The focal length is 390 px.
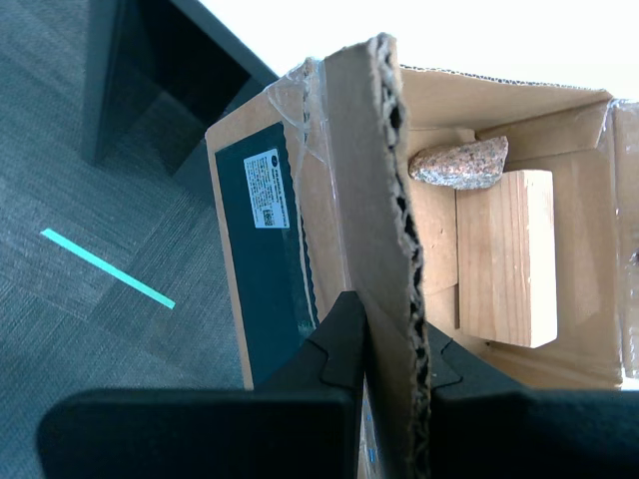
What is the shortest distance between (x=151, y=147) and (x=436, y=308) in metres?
0.810

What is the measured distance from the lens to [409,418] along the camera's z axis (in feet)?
0.223

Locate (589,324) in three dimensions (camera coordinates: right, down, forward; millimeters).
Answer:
(191, 60, 278)

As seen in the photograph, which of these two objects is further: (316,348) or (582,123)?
(582,123)

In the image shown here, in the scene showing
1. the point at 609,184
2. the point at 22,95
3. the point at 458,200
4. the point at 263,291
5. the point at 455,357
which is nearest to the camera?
the point at 455,357

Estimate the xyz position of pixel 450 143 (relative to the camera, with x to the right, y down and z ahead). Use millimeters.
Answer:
(97, -77, 301)

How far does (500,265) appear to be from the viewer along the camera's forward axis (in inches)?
11.11

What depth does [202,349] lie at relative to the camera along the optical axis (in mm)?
961

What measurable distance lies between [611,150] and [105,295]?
0.910 meters

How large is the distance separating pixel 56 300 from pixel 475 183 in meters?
0.857

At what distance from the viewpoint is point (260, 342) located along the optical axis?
0.183 m

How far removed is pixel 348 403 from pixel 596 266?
0.302 metres

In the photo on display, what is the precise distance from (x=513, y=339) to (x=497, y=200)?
0.330ft

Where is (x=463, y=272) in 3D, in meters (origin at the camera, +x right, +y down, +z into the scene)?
(0.110, 0.024, 0.309)

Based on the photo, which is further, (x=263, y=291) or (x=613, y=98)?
(x=613, y=98)

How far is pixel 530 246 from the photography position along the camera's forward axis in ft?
0.870

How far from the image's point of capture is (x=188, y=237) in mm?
941

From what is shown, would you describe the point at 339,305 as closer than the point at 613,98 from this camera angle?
Yes

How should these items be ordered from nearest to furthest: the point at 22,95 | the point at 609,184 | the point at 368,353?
the point at 368,353 → the point at 609,184 → the point at 22,95

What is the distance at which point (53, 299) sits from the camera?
797 millimetres

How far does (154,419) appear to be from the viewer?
34 mm

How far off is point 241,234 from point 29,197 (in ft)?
2.669

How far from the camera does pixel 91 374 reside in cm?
83.3
